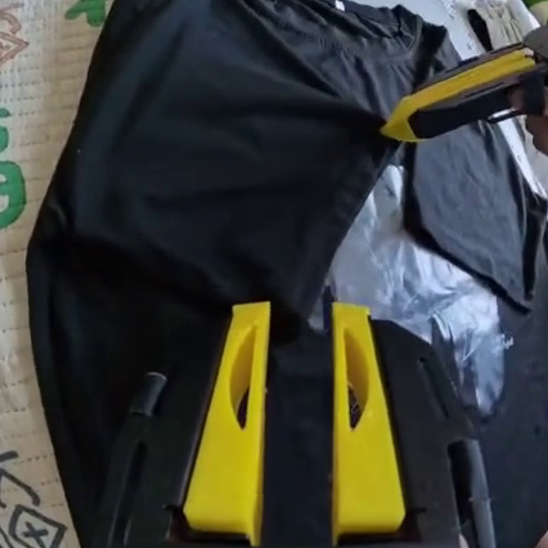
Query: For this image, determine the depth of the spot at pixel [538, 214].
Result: The depth is 35.3 cm.
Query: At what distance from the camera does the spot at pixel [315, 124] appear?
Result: The depth is 24.7 cm.
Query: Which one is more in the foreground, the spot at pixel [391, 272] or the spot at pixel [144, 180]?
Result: The spot at pixel [144, 180], by the look of it.
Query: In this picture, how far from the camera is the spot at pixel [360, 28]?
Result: Around 30.5 cm.
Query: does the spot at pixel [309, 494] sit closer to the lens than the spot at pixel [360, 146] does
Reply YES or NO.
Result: YES
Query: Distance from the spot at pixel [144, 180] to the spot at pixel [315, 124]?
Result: My estimate is 12.7 cm.
